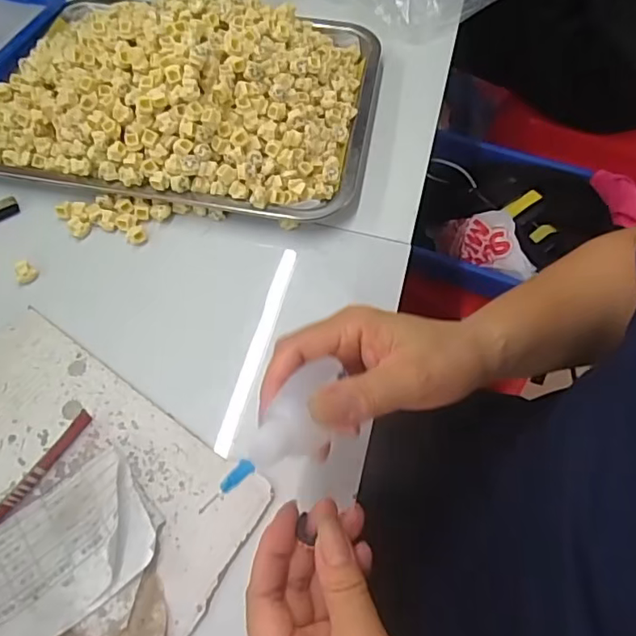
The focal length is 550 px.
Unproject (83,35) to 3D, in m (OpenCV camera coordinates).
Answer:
(-0.208, -0.252, 0.453)

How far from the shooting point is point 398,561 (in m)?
0.32

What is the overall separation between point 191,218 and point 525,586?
0.34 meters

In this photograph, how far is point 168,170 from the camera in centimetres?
42.0

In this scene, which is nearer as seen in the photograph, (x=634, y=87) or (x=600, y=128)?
(x=634, y=87)

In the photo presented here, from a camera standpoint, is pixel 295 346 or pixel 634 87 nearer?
pixel 295 346

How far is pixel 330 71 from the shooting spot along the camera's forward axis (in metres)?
0.49

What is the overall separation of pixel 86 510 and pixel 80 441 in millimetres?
45

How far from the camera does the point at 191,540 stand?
0.33m

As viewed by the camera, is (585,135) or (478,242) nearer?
(478,242)

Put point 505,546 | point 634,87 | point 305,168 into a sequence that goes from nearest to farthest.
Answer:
point 505,546 → point 305,168 → point 634,87

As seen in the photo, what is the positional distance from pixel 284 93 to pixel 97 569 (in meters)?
0.36

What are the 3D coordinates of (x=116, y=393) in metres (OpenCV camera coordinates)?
(-0.137, 0.050, 0.366)

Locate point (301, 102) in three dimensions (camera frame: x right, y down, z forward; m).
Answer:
(-0.015, -0.186, 0.453)

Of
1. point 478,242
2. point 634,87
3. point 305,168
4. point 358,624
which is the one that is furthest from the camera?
point 634,87

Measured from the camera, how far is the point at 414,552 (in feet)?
1.07

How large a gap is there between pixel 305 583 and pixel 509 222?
56.3 centimetres

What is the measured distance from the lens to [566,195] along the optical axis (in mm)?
778

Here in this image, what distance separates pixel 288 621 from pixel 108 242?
305 millimetres

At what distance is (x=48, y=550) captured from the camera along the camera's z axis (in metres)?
0.32

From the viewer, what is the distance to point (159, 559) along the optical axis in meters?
0.32

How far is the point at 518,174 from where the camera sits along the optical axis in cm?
79.7

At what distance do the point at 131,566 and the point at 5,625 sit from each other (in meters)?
0.07
